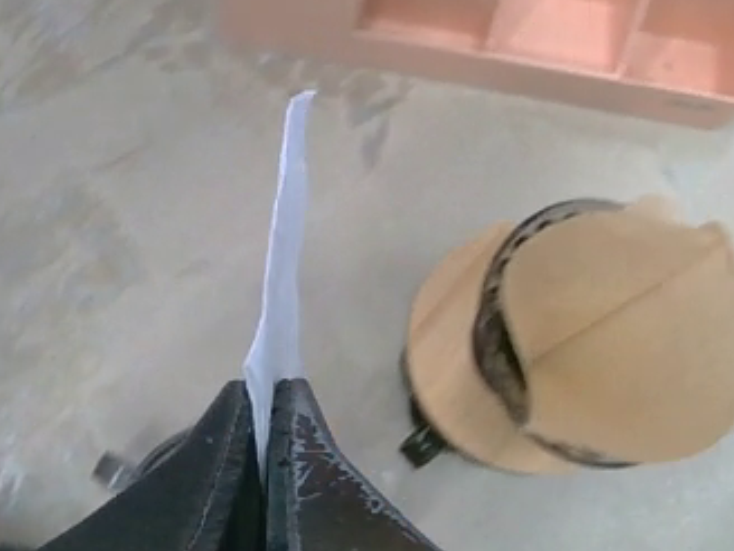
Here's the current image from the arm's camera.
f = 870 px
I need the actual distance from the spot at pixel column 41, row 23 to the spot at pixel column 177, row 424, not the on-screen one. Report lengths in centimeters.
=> 26.1 centimeters
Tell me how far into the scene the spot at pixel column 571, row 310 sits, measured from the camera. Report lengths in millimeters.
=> 346 millimeters
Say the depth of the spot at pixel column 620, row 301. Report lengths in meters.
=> 0.354 meters
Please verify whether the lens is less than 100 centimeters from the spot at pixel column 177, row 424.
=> Yes
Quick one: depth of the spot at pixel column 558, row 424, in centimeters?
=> 33.1 centimeters
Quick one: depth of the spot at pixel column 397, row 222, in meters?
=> 0.527 meters
